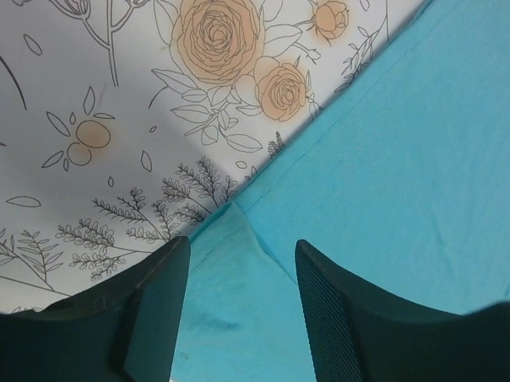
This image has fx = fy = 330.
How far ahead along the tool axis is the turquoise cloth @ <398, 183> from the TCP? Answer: 3.0 in
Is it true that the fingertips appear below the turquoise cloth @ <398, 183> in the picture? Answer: yes
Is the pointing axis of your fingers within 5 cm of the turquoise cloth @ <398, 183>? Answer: no
